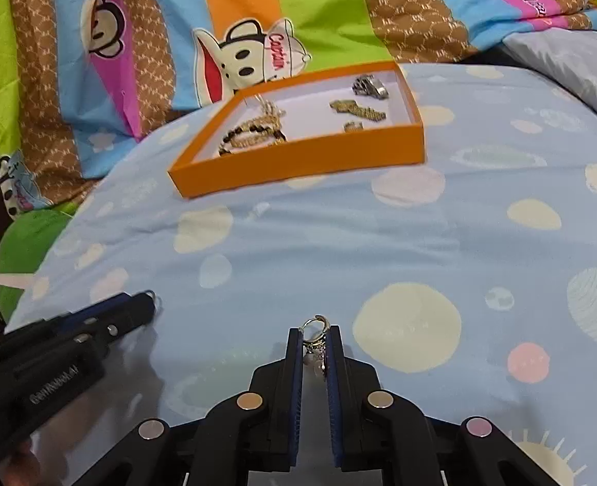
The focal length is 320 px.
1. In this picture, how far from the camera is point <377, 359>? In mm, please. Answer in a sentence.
Looking through the camera, point <377, 359> is about 126 mm away.
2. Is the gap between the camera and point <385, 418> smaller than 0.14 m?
Yes.
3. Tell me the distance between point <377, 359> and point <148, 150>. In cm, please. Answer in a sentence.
The real-world distance between point <377, 359> and point <148, 150> is approximately 45.3 cm.
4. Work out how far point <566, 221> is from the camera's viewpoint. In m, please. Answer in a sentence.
The distance between the lens and point <566, 221> is 0.138 m.
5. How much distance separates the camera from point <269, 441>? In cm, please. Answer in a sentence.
From where the picture was taken, point <269, 441> is about 6.5 cm away.
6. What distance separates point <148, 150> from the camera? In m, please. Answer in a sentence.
The range from the camera to point <148, 150> is 0.439 m.
